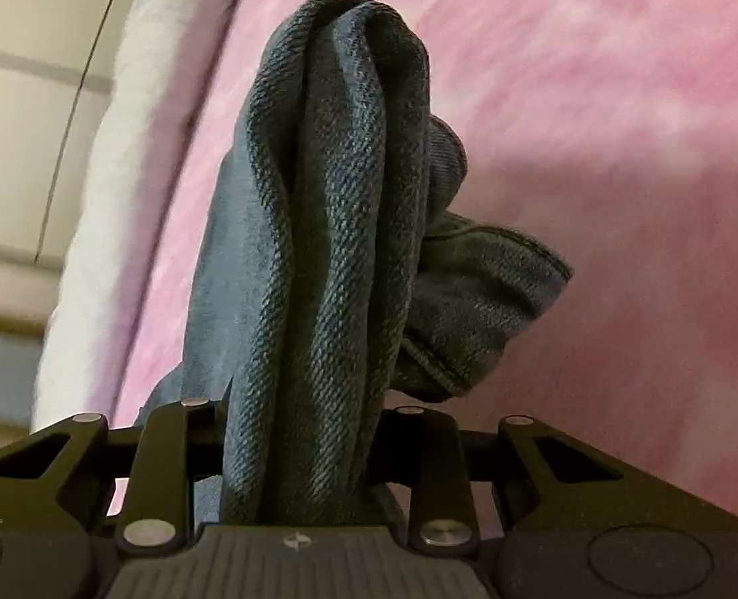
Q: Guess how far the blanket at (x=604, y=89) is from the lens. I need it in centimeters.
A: 19.7 centimeters
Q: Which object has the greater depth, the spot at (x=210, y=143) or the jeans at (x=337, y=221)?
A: the spot at (x=210, y=143)
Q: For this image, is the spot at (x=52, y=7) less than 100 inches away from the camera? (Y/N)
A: Y
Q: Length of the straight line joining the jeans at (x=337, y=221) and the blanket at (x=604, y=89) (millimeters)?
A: 183 millimeters
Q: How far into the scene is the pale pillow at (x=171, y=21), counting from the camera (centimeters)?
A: 74.0 centimeters
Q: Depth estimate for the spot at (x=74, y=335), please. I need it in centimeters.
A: 95.4 centimeters
